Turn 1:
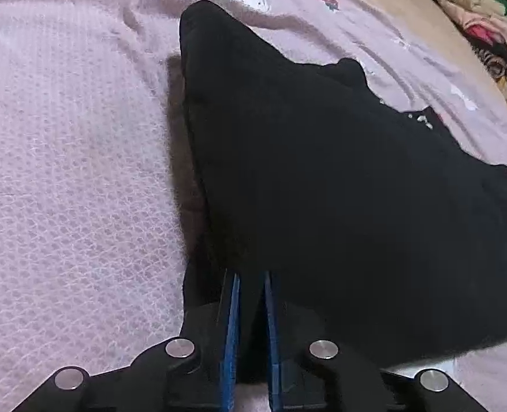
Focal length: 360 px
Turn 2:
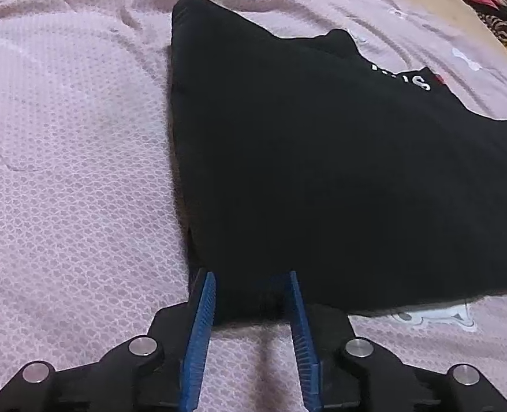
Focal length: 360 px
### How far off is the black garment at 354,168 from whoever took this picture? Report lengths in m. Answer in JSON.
{"estimate_m": 0.21}

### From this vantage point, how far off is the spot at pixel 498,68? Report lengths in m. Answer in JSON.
{"estimate_m": 0.59}

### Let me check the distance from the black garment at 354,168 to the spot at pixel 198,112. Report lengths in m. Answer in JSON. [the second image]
{"estimate_m": 0.10}

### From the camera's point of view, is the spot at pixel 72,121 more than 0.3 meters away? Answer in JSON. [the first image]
{"estimate": false}

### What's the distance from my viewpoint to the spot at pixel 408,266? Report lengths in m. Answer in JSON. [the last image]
{"estimate_m": 0.19}

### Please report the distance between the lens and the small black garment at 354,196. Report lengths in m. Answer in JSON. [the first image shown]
{"estimate_m": 0.20}

